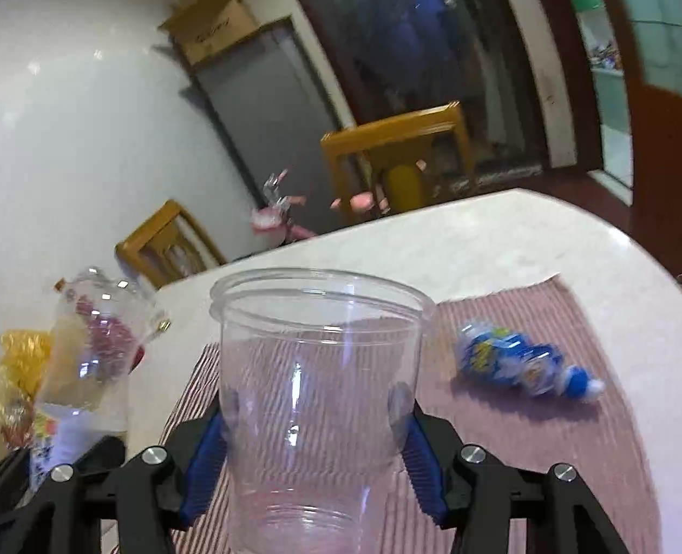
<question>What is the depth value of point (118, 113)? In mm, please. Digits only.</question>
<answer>1038</answer>
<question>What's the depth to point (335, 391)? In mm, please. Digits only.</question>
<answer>85</answer>
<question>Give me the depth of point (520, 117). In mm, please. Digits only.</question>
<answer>2255</answer>
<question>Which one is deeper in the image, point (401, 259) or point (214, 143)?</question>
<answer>point (214, 143)</answer>
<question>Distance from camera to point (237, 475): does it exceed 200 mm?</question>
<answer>no</answer>
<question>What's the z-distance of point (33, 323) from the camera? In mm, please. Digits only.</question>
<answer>598</answer>
